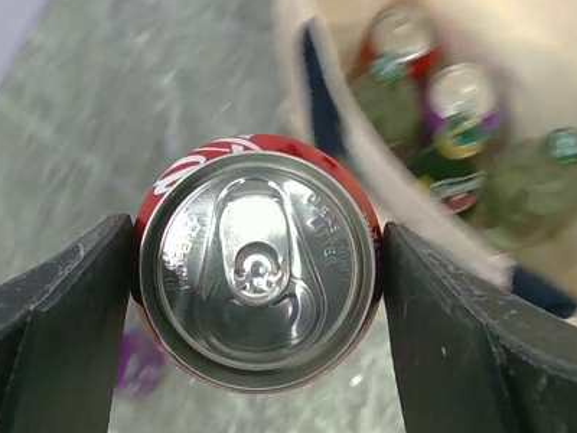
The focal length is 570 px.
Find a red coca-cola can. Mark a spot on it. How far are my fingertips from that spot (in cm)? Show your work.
Where the fingertips would meet: pixel (271, 232), depth ≈ 14.9 cm
Red coca-cola can: pixel (260, 233), depth ≈ 12.9 cm
Forward = object depth - fingertip depth = 12.9 - 14.9 = -2.0 cm
Right of the fingertips ≈ -0.3 cm
Down from the fingertips ≈ -0.2 cm
Straight-line distance = sqrt(forward^2 + right^2 + down^2) = sqrt((-2.0)^2 + (-0.3)^2 + (-0.2)^2) = 2.0 cm
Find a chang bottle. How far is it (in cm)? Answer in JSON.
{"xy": [538, 182], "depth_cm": 39.9}
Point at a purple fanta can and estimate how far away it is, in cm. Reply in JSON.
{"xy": [142, 362], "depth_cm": 47.3}
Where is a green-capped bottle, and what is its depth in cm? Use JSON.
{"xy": [385, 91], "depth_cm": 41.8}
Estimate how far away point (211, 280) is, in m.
0.129
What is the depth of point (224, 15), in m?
0.660
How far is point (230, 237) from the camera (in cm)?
12.9
